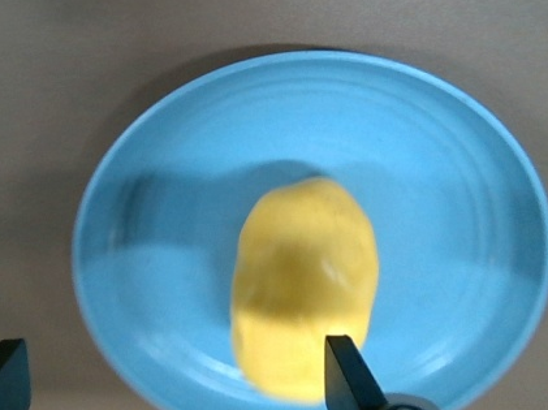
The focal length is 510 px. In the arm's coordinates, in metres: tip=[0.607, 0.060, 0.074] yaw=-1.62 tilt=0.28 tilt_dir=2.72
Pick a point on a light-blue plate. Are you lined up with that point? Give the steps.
Light-blue plate: pixel (445, 184)
Going straight down, the gripper lands at: (200, 239)
Gap right in the image ≈ 0.103 m
Gap up in the image ≈ 0.031 m
Image right, in the arm's axes = (cos(yaw), sin(yaw)) = (cos(-1.62), sin(-1.62)) = (-0.049, -0.999)
Image up, in the arm's axes = (-sin(yaw), cos(yaw)) = (0.999, -0.049)
Move = gap right × image right + gap up × image up = 0.103 × (-0.049, -0.999) + 0.031 × (0.999, -0.049) = (0.026, -0.104) m
New position = tip + move = (0.607, 0.060) + (0.026, -0.104) = (0.633, -0.044) m
Distance to move = √(0.026² + (-0.104)²) = 0.107 m
Lined up (within 0.02 m)? 0.107 ≥ 0.02, so no
